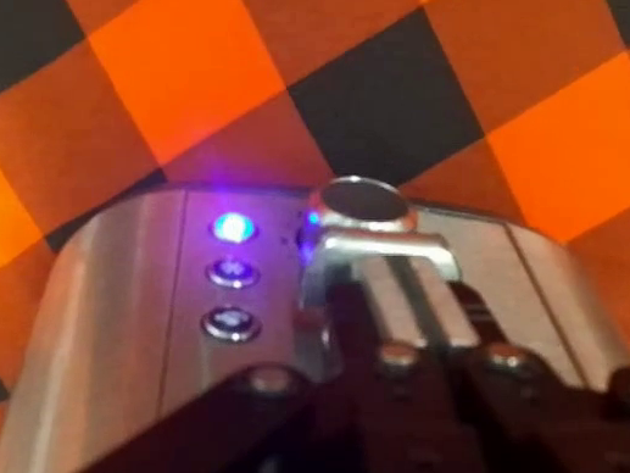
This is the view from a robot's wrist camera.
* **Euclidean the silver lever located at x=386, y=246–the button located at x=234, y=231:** 5.0 centimeters
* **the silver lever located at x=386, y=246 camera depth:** 17.4 centimeters
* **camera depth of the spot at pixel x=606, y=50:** 23.8 centimeters
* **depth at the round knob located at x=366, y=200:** 19.3 centimeters
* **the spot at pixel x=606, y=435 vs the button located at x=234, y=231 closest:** the spot at pixel x=606, y=435
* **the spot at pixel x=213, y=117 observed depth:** 24.2 centimeters
